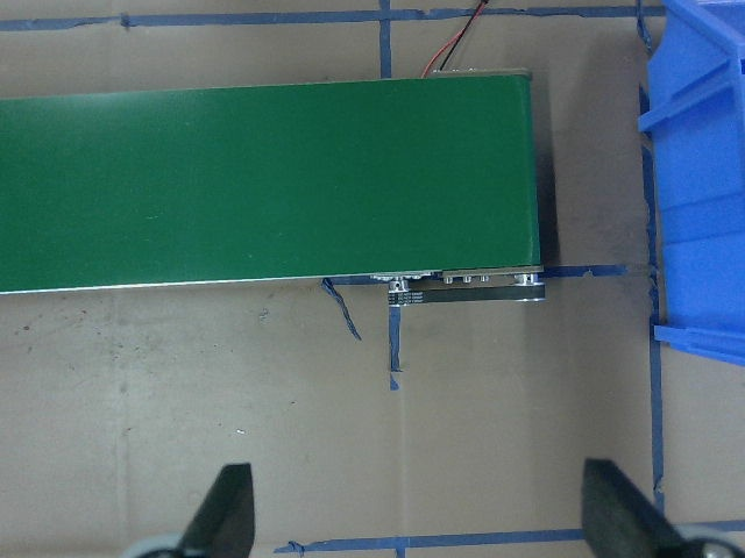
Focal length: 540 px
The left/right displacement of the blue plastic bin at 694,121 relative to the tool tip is 23.8cm to the right.
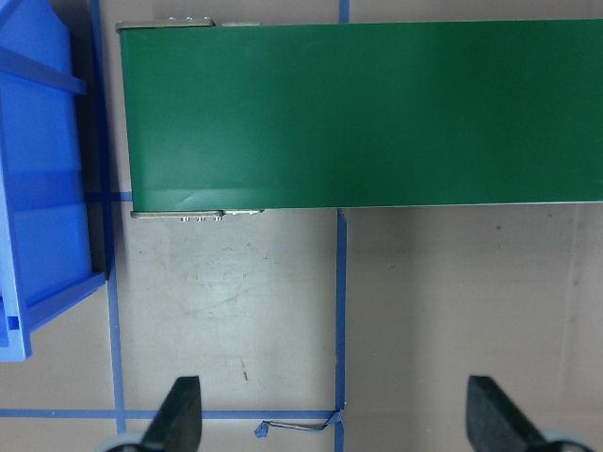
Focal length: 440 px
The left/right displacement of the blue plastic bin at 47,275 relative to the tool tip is 23.1cm to the left.
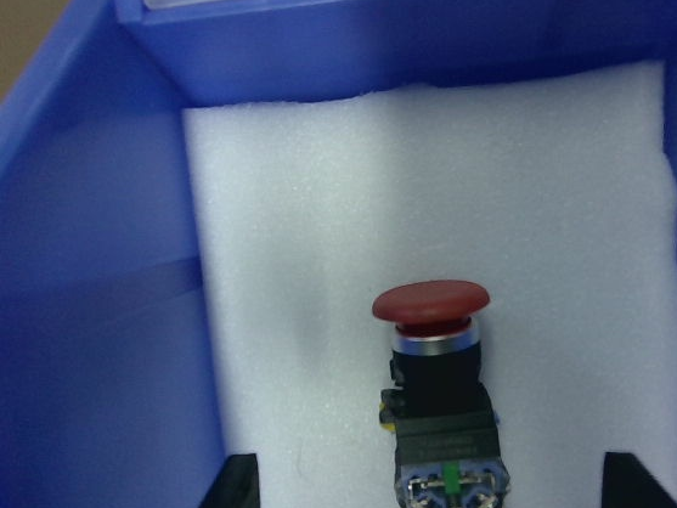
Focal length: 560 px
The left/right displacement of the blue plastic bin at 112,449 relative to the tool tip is 8.4cm to the left.
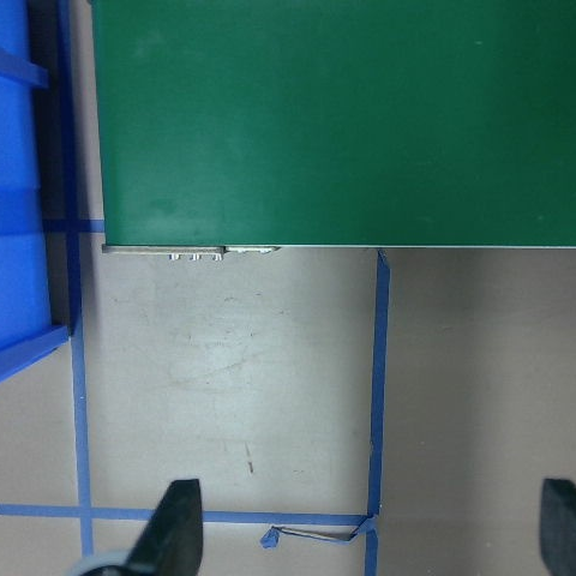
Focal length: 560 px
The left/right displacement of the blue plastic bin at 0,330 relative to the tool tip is 23.3cm to the left.
